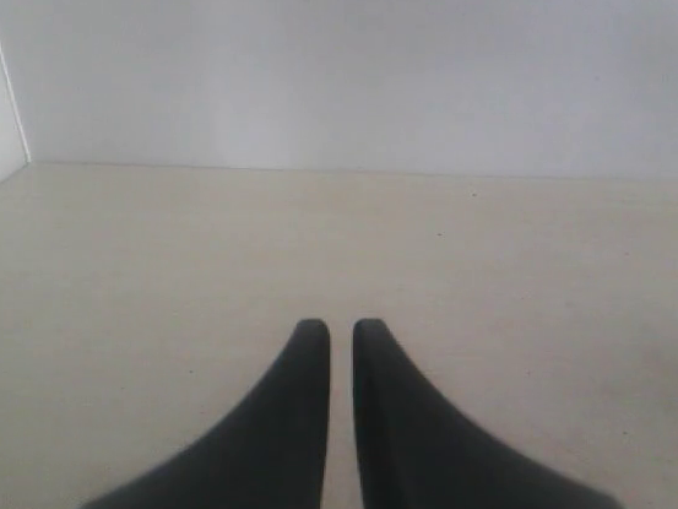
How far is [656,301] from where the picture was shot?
1.526 ft

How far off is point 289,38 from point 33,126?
1.009 feet

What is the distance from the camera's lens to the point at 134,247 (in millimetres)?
531

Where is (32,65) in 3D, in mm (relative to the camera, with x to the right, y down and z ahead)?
(-319, -197, 628)

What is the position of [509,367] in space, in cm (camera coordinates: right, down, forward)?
(11.2, 7.4, 40.3)

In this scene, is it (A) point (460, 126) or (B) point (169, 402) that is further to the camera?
(A) point (460, 126)

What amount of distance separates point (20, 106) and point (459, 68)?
0.469 m

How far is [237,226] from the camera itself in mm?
563

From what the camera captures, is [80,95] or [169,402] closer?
[169,402]

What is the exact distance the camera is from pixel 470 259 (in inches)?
20.23

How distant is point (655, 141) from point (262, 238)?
41.8cm

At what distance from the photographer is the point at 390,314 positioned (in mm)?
450

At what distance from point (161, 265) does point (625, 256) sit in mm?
393

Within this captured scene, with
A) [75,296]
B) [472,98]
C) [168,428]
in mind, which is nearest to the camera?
[168,428]

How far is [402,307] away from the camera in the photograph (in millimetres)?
457

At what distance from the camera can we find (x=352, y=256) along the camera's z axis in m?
0.517

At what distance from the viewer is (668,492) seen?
1.072ft

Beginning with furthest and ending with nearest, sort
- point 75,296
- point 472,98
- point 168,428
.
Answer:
point 472,98
point 75,296
point 168,428

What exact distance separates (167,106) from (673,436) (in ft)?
1.770

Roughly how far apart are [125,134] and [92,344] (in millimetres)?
316

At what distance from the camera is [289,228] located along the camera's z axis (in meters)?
0.559

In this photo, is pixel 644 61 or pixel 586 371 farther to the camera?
pixel 644 61

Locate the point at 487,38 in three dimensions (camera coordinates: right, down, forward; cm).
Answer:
(14.3, -20.9, 57.4)
